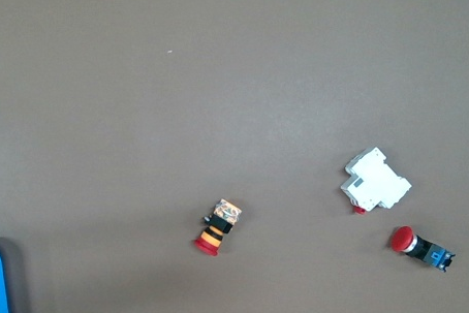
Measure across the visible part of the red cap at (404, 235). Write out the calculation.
Physical span ≈ 3.6 cm
Opposite edges: (392, 248), (411, 229)
Span in pixels = sqrt((411 - 392)^2 + (248 - 229)^2) = 27 px
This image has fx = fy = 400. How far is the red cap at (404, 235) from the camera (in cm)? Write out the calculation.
Depth = focal length * physical span / span in pixels = 400 * 3.6 / 27 = 53.3 cm
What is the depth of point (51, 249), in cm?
59.3
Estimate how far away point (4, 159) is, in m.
0.577
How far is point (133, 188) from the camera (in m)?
0.578
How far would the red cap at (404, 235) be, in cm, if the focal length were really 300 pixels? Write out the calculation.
Depth = focal length * physical span / span in pixels = 300 * 3.6 / 27 = 40.0 cm
